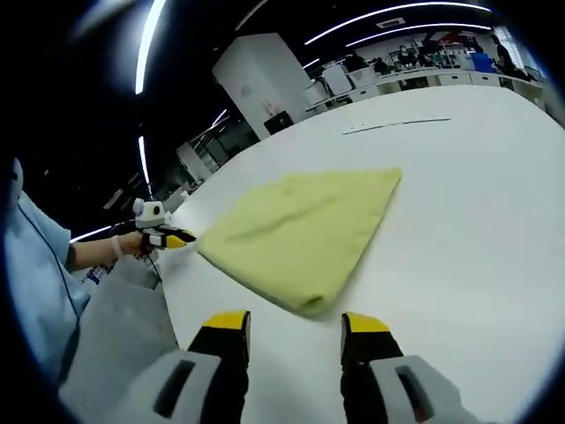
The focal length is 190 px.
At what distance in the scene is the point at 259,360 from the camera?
127 millimetres

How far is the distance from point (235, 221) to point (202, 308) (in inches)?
7.46

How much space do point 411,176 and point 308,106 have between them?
2.776m

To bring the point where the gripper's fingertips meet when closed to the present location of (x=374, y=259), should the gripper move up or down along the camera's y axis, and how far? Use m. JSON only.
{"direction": "up", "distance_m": 0.026}

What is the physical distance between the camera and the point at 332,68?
1649 mm

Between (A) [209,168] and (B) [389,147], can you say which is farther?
(A) [209,168]

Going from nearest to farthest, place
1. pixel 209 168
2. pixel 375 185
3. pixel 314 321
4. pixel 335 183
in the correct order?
pixel 314 321 → pixel 375 185 → pixel 335 183 → pixel 209 168

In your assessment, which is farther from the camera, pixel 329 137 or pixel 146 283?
pixel 146 283

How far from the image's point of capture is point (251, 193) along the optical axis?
442 mm

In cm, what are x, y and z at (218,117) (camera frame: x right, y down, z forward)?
(-207.1, -302.4, 429.8)

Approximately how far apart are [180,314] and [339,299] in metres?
0.260

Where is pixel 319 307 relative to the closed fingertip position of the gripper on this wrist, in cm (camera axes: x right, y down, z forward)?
(1.0, 1.1, 1.2)

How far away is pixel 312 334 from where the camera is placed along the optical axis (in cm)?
12.6

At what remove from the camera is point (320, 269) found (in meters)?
0.165

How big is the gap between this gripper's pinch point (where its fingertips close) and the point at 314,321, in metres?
0.024

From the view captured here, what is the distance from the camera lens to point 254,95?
2.429m

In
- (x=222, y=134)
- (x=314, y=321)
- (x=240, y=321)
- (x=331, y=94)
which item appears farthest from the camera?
(x=222, y=134)

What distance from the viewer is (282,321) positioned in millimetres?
149

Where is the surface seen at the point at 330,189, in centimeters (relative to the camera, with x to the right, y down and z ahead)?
(5.5, -5.2, 26.0)

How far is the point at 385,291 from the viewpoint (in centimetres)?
12.4

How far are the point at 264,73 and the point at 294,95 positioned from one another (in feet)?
1.983

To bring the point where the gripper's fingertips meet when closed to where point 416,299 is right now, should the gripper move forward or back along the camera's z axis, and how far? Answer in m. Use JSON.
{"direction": "back", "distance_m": 0.024}

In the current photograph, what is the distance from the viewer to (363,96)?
1.710 metres

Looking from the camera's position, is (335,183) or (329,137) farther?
(329,137)

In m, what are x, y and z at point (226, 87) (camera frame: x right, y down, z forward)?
(-1.201, -2.512, 2.554)

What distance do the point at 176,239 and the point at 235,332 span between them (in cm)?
36.9

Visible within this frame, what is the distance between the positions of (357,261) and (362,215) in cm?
5.4
